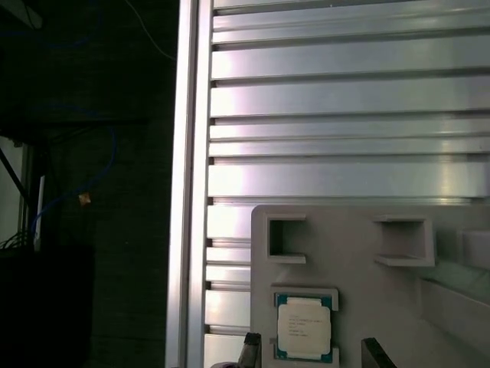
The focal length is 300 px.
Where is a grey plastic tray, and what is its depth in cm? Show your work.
Position in the image: (360, 252)
Endpoints: (251, 286), (445, 286)
Apparent size = 445 − 251 = 194 px
Real size ≈ 16.3 cm
Depth = focal length × real size / apparent size = 300 × 16.3 / 194 = 25.2 cm
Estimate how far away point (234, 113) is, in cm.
29.4
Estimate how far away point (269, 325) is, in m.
0.273
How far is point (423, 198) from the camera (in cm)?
27.8
